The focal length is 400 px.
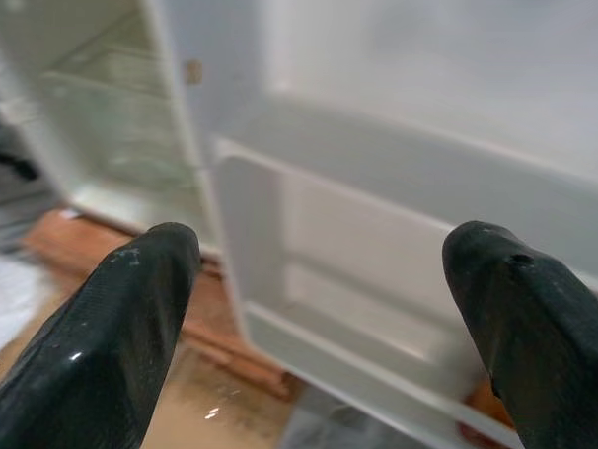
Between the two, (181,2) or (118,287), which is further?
(181,2)

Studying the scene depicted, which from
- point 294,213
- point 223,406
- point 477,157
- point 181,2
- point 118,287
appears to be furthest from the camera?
point 223,406

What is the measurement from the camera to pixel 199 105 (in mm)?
280

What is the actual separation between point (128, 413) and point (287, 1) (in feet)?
0.92

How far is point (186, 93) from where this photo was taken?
0.876 ft

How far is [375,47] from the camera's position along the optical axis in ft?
0.90

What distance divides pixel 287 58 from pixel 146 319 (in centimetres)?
27.6

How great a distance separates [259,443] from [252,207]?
55.7 centimetres

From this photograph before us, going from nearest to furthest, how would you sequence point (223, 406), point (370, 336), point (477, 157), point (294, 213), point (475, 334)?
point (475, 334) → point (477, 157) → point (294, 213) → point (370, 336) → point (223, 406)

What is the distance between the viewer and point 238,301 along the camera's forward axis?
1.583ft

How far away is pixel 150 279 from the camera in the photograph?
0.07m

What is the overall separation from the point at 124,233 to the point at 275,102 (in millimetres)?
625

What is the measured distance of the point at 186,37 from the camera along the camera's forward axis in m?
0.24

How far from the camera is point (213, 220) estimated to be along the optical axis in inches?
14.61

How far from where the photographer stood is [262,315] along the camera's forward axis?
521 mm

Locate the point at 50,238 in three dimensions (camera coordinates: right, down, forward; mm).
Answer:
(-511, 28, 822)

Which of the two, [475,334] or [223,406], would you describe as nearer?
[475,334]

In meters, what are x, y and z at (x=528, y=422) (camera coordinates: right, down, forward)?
(0.041, 0.035, 0.071)

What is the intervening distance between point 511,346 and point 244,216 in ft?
1.11

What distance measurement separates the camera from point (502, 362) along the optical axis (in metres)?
0.08

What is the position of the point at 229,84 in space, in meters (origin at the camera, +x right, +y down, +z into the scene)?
(-0.051, -0.101, 0.288)

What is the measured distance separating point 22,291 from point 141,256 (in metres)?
1.06

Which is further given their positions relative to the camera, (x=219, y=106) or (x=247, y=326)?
(x=247, y=326)
